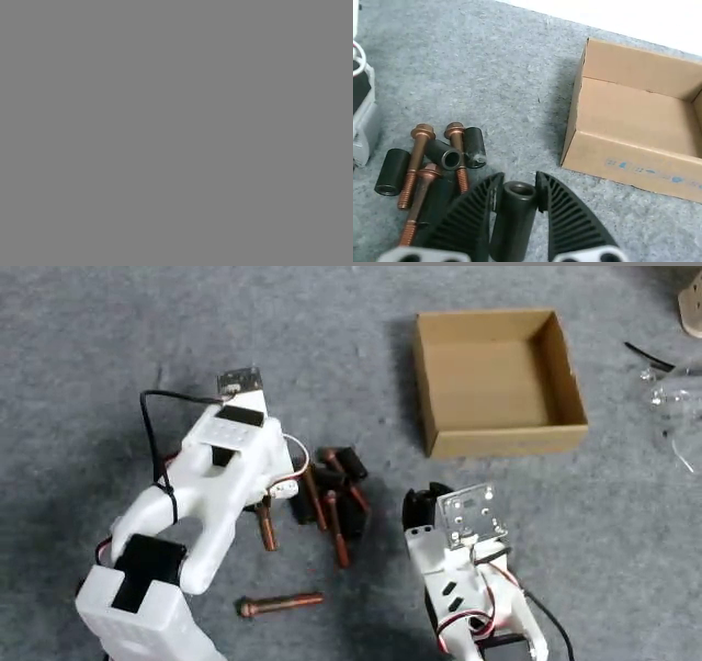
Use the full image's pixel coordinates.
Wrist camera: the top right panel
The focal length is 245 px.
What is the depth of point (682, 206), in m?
0.22
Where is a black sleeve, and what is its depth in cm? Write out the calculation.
Position in the image: (512, 224)
Edges: (496, 218), (531, 227)
Span in pixels = sqrt((531 - 496)**2 + (227 - 218)**2) = 36 px
True span ~ 1.8 cm
Depth = focal length * true span / span in pixels = 245 * 1.8 / 36 = 12.2 cm
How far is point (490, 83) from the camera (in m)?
0.29
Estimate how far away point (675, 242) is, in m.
0.20
